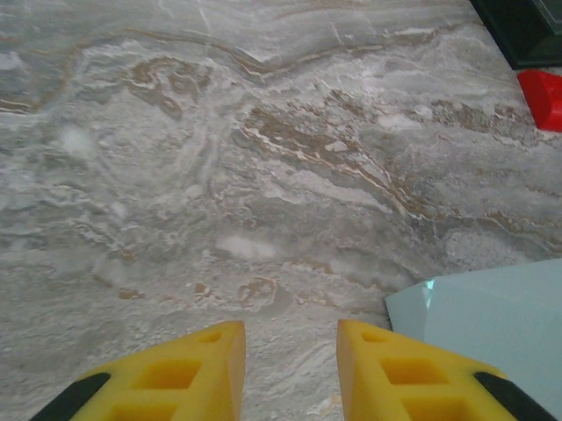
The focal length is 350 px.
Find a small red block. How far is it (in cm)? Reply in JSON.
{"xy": [544, 96], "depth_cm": 30.9}
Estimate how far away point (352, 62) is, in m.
0.277
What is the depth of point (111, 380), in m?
0.062
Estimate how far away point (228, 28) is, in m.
0.253
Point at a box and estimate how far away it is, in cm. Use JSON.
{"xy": [492, 307], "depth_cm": 17.0}
